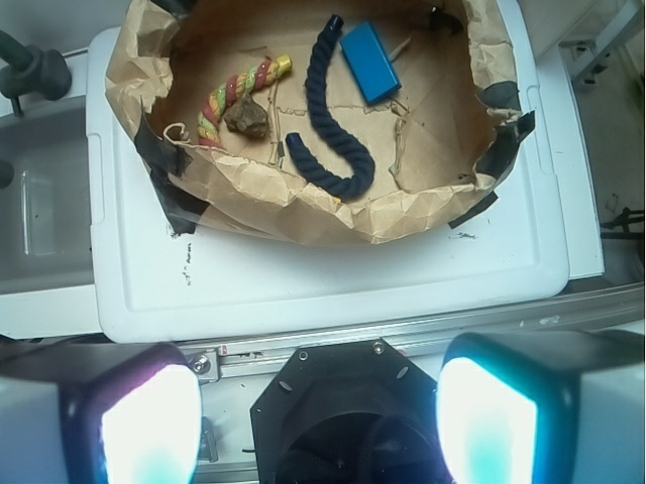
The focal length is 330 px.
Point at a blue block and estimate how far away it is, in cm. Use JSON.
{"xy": [369, 63], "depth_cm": 28.2}
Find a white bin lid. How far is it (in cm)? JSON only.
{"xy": [333, 281], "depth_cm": 29.0}
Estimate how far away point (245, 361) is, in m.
0.290
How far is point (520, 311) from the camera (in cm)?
28.5
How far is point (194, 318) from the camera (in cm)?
28.9
